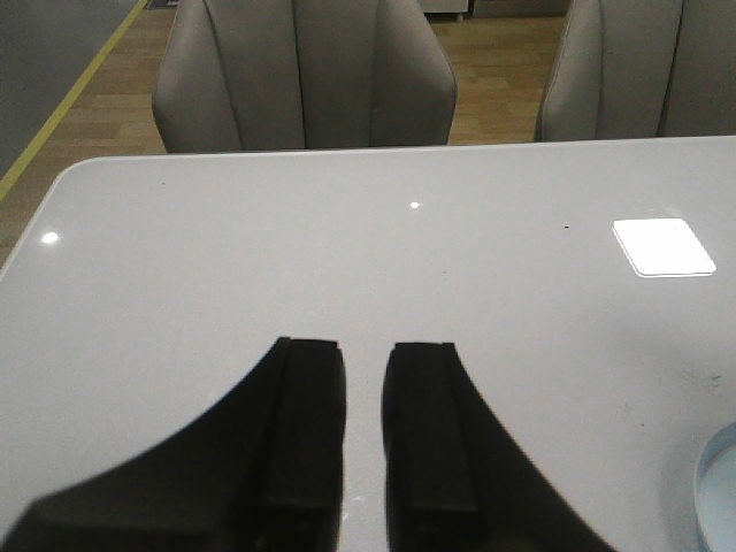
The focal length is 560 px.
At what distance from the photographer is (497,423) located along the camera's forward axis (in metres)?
0.089

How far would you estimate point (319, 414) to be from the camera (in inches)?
3.58

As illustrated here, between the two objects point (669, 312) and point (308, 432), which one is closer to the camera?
point (308, 432)

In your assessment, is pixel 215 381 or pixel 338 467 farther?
pixel 215 381

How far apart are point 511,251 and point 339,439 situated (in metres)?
0.568

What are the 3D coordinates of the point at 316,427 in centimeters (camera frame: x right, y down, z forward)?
(-0.8, 2.7, 8.7)

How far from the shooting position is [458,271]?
1.988ft

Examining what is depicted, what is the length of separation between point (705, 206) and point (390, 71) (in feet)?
1.747

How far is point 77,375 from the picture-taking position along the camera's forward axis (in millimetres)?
510

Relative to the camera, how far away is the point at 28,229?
0.670 metres

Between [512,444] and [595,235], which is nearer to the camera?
[512,444]

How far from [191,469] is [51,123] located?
112.26 inches

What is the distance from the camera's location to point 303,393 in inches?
3.81

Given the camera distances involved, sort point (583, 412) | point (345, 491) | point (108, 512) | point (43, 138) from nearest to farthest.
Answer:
1. point (108, 512)
2. point (345, 491)
3. point (583, 412)
4. point (43, 138)

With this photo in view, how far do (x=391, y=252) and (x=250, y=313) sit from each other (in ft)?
0.558

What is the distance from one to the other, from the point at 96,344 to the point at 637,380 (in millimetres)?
496

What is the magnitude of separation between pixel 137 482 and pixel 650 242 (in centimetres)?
66.9

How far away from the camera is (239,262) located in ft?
2.034

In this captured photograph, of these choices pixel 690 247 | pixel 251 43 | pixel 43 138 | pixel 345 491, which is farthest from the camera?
pixel 43 138

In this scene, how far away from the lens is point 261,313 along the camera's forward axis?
0.563 m

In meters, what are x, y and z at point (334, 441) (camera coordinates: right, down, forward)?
(-0.005, 0.028, 0.085)

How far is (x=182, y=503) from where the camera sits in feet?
0.207

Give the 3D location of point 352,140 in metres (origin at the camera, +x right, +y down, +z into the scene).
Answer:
(-0.031, -0.205, 1.052)
